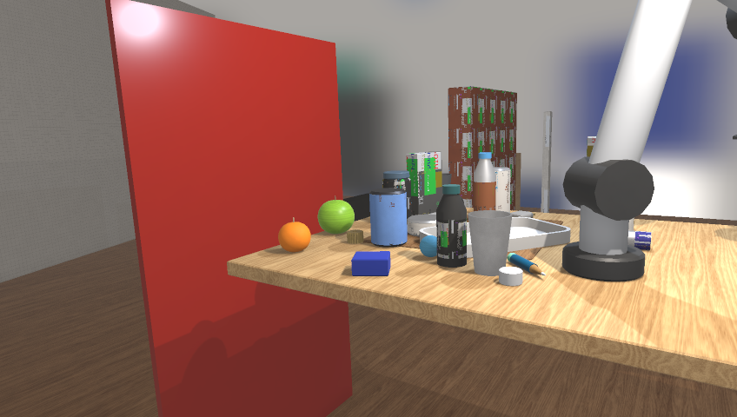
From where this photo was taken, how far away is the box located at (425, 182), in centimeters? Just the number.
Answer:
112.6
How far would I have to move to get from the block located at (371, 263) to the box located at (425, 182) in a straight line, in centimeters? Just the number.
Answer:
44.2
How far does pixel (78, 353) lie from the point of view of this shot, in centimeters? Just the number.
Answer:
215.1
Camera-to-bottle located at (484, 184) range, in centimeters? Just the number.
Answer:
106.7
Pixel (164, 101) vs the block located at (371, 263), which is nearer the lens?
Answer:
block located at (371, 263)
